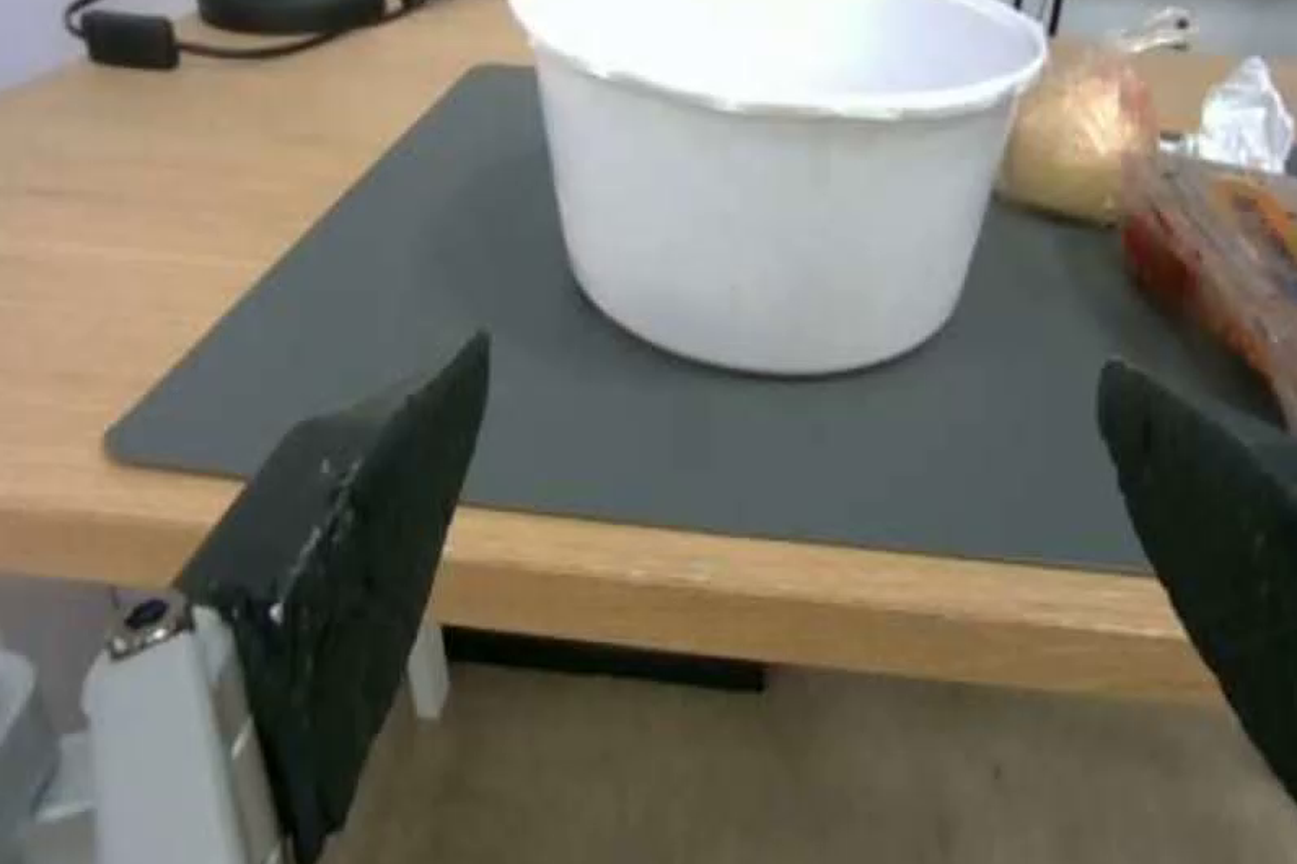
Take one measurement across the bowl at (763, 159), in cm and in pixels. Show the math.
True span ≈ 18.4 cm
Endpoints: (542, 125), (990, 195)
Span in pixels = √((990 - 542)² + (195 - 125)²) = 453 px
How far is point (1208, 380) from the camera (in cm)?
34.4
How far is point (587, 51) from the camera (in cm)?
28.2
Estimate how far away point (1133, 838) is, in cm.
110.5
